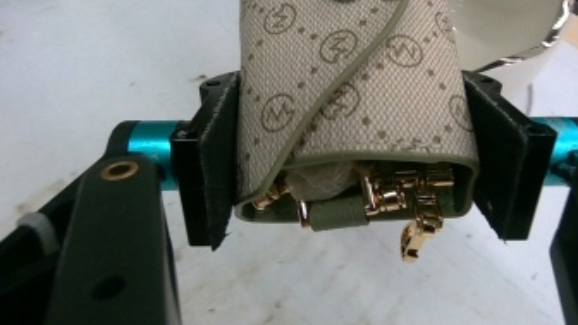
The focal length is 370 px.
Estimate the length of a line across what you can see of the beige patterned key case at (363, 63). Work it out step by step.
Physical size ~ 5.4 cm
Edges: (243, 63), (456, 63)
Size in the image = 456 - 243 = 213 px
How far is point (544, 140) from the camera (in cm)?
7.4
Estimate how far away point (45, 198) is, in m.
0.192
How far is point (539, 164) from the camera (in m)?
0.076
